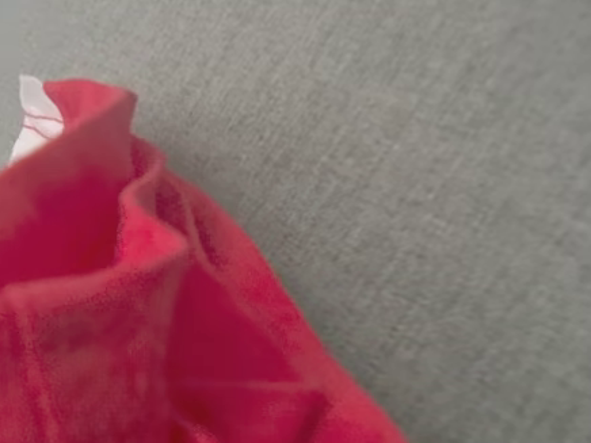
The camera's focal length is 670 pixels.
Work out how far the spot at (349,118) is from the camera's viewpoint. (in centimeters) About 11.2 cm.
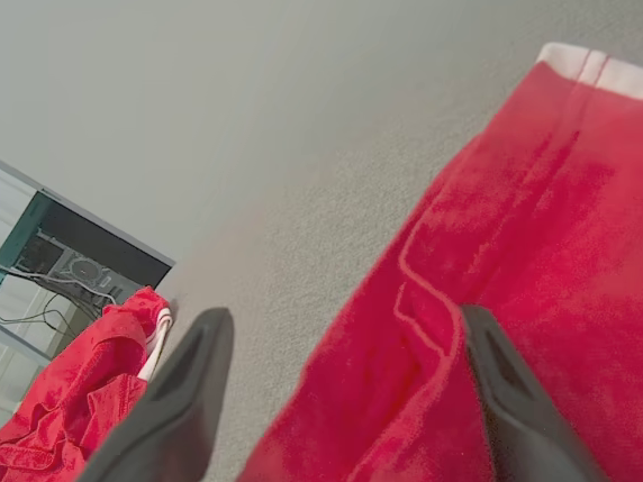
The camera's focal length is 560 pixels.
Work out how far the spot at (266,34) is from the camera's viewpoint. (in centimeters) About 66.0 cm.
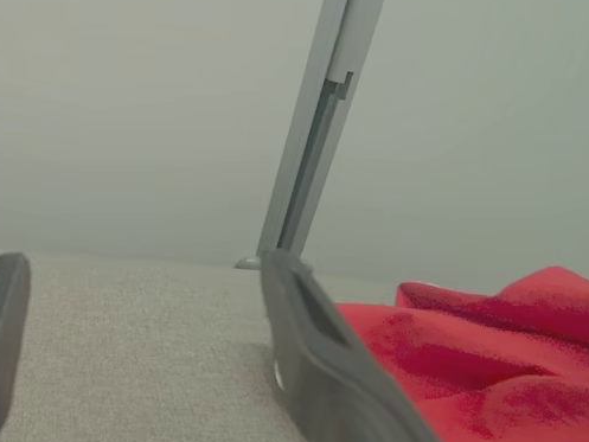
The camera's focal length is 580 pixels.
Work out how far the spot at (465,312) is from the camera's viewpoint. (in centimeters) About 33.7 cm.
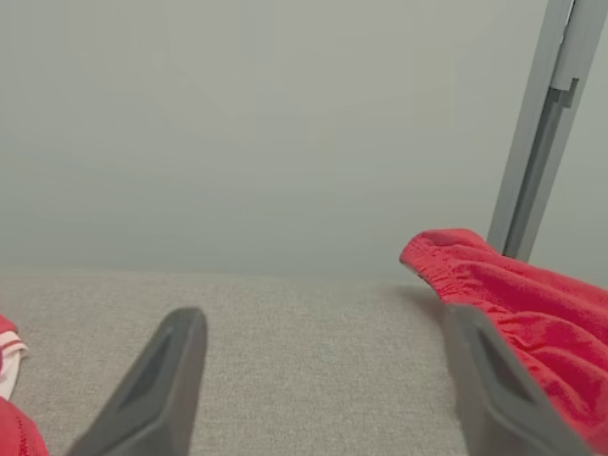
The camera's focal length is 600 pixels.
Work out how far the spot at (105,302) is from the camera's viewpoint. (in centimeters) About 38.9 cm.
